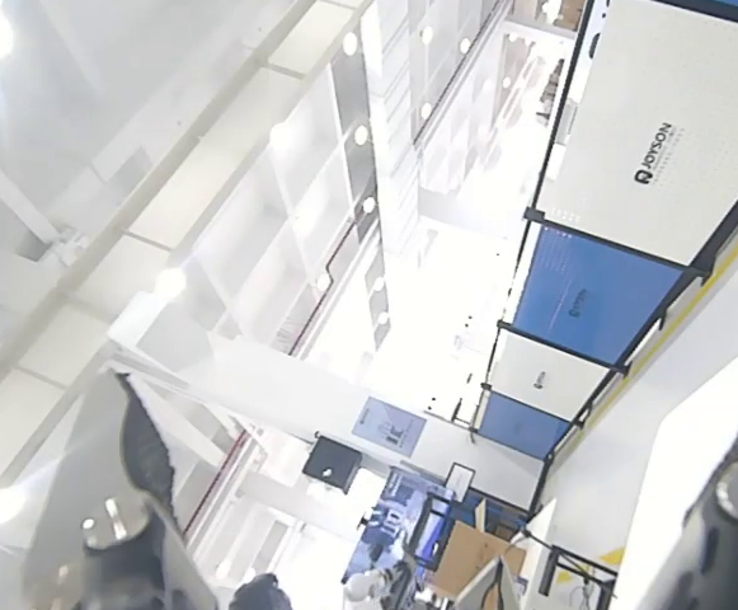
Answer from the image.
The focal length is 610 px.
The distance between the camera and the spot at (346, 197) comes out to 8.93 metres.
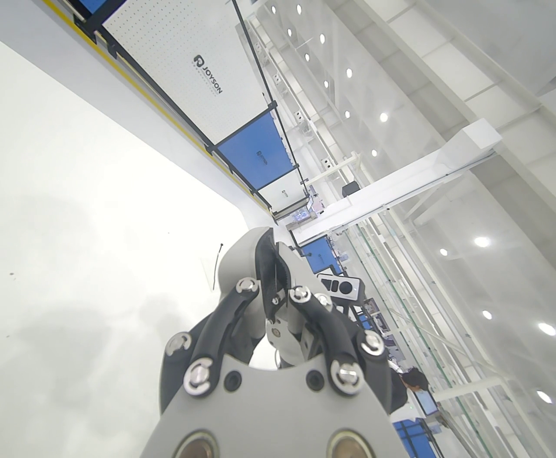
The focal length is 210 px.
The distance between the camera and the tabletop near (87, 195) comes out to 0.26 metres.
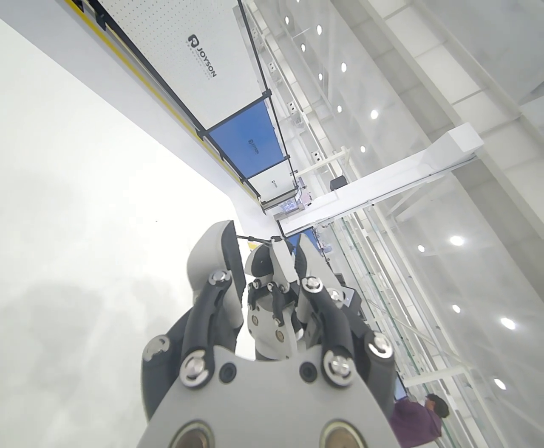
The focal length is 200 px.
The distance between the camera and the spot at (418, 34) comes out to 4.47 metres.
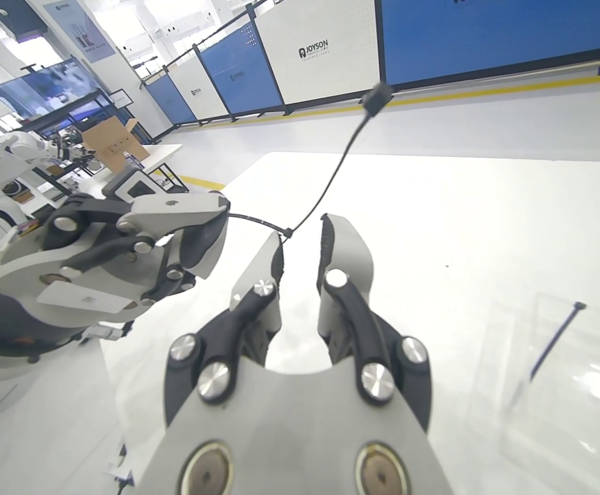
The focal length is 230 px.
The distance between the camera and the spot at (555, 271) comes out to 0.21 metres.
